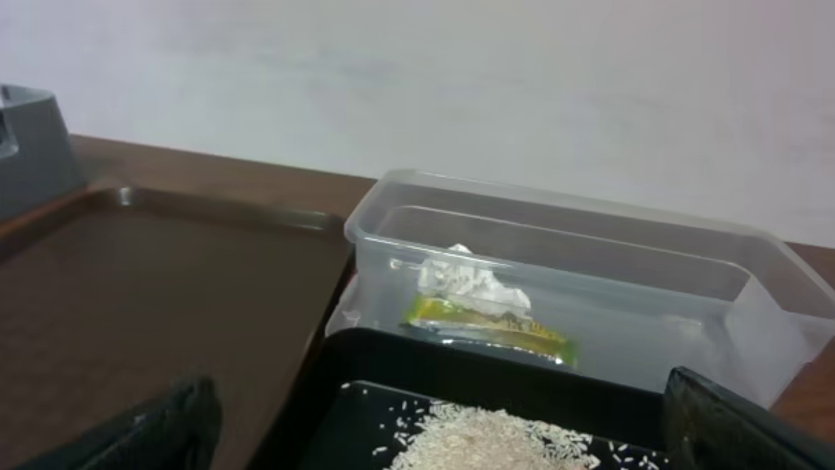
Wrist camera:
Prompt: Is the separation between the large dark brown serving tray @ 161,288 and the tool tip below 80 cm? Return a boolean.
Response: True

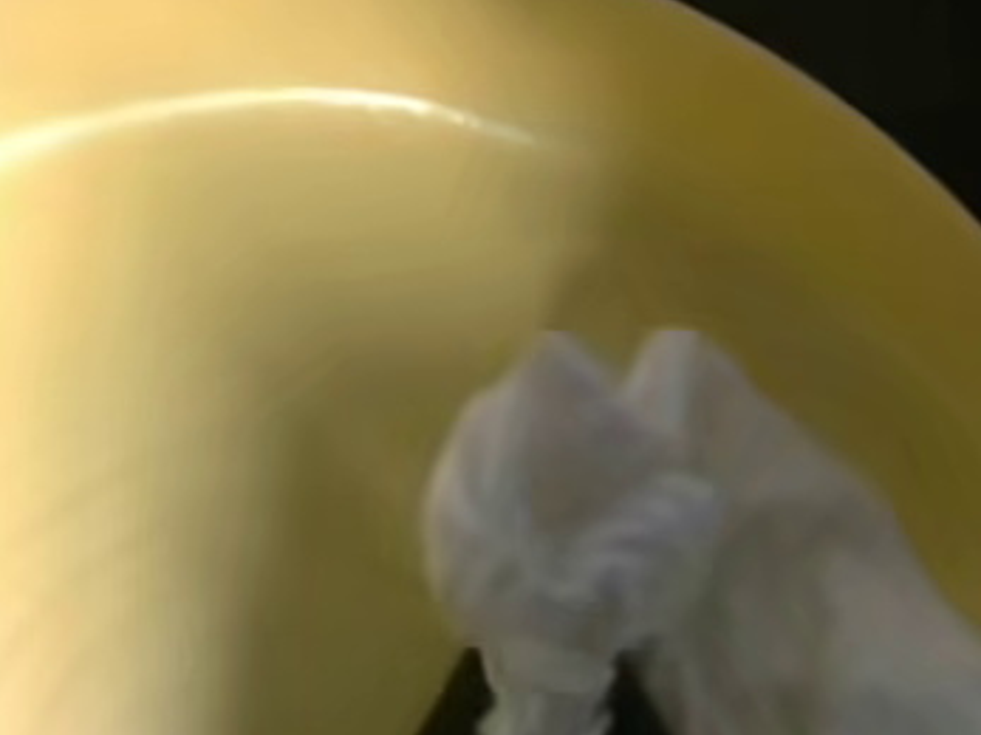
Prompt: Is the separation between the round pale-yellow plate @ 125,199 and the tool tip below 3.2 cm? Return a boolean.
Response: False

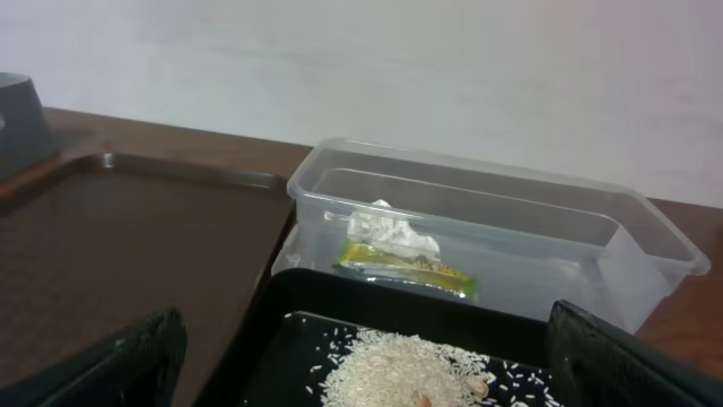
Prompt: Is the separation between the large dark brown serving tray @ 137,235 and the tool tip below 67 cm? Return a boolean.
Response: True

